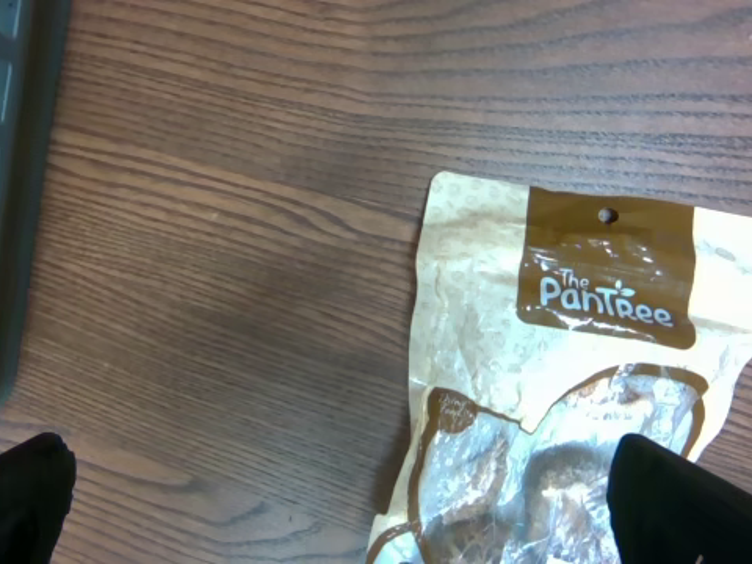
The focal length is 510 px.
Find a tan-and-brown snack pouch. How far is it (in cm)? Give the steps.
Location: (603, 300)
Opposite edges: (410, 364), (724, 416)
Apparent size = sqrt((724 - 410)^2 + (416 - 364)^2) = 318 px
Real size ≈ 13.6 cm
Depth = focal length * real size / apparent size = 510 * 13.6 / 318 = 21.8 cm
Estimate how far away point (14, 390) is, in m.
0.289
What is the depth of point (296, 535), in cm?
26.6
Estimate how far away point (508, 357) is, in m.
0.216
